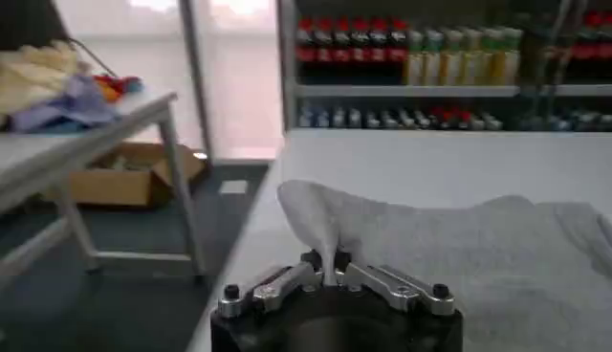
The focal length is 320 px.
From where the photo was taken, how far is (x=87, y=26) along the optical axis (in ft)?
6.153

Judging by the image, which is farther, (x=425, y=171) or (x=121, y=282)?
(x=121, y=282)

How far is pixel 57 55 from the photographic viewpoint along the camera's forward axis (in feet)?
2.394

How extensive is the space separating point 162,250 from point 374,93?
46.95 inches

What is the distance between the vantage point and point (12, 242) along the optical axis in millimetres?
1534

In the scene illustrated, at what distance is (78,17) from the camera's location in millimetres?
1858

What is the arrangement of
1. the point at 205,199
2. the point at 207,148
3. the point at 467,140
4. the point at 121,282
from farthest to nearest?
1. the point at 207,148
2. the point at 205,199
3. the point at 121,282
4. the point at 467,140

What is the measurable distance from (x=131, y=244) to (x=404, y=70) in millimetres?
1478

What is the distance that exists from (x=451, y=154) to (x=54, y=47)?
0.930 m

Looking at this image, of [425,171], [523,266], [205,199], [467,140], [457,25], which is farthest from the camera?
[205,199]

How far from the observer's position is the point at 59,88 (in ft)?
2.116

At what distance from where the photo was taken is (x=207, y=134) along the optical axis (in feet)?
6.883

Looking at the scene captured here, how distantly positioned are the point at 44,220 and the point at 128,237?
54.2 centimetres

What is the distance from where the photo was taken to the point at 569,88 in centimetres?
119.4

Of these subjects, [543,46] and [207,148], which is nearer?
[543,46]

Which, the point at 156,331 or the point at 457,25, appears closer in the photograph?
the point at 156,331

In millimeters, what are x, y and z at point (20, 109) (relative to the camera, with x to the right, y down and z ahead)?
(-568, -140, 622)

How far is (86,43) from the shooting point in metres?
1.920

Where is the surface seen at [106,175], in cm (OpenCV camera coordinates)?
(-109.3, -2.4, 170.9)

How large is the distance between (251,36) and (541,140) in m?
1.652

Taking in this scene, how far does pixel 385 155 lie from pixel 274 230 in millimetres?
246

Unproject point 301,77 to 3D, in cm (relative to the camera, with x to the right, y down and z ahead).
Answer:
(-2.2, -42.8, 131.3)

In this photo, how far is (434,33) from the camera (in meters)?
1.213
